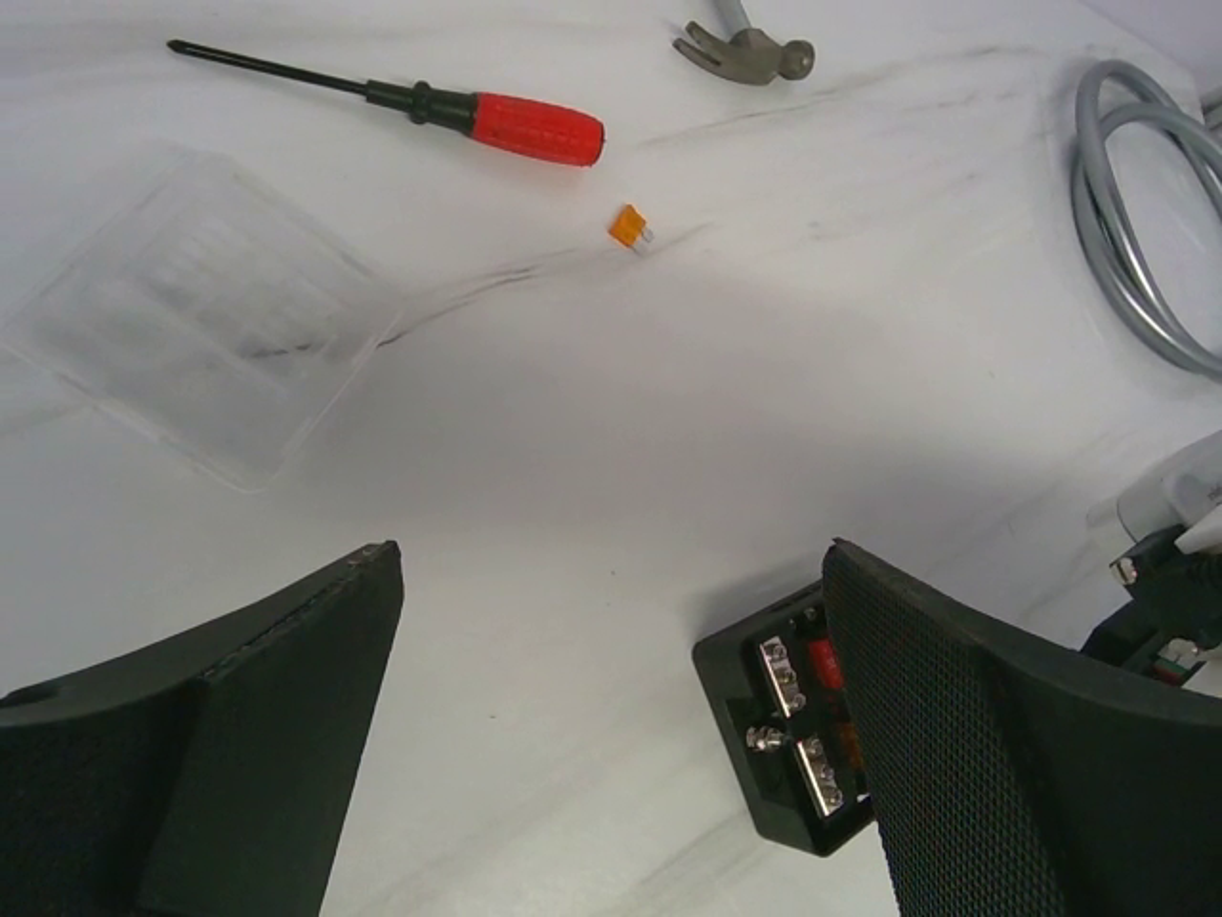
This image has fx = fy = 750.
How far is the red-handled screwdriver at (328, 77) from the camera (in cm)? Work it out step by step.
Physical size ≈ 16.3 cm
Opposite edges: (179, 40), (601, 146)
Size in pixels = √((601 - 179)² + (146 - 40)²) = 435 px
Depth = focal length × physical size / size in pixels = 750 × 16.3 / 435 = 28.1 cm
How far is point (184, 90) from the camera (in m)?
0.266
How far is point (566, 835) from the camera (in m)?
0.262
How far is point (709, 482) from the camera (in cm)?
32.6
